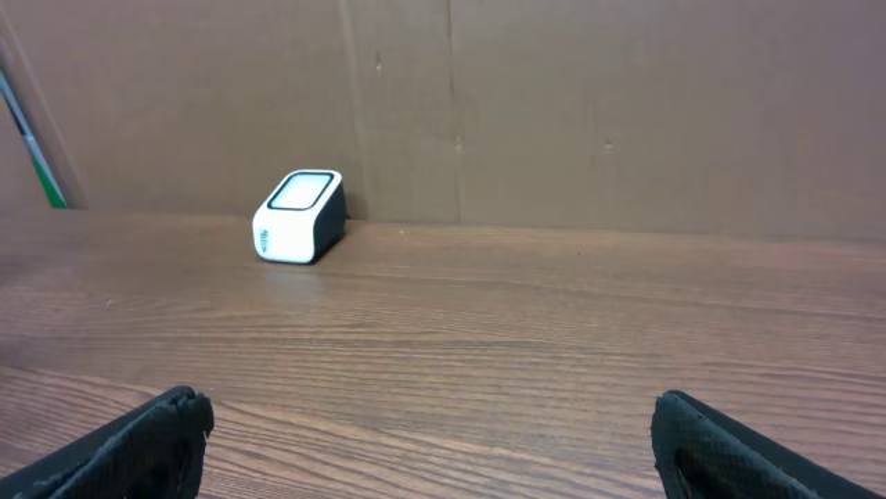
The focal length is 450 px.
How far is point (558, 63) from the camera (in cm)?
53.2
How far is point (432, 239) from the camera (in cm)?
61.8
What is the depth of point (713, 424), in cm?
7.6
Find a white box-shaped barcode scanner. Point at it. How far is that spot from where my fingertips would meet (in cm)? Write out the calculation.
Where the fingertips would meet: pixel (438, 412), depth ≈ 9.5 cm
White box-shaped barcode scanner: pixel (299, 216), depth ≈ 55.5 cm
Ahead = object depth − fingertip depth = 55.5 − 9.5 = 46.0 cm
Right of the fingertips ≈ -17.2 cm
Down from the fingertips ≈ -7.3 cm
Straight-line distance = √(ahead² + right² + down²) = √(46.0² + (-17.2)² + (-7.3)²) = 49.7 cm
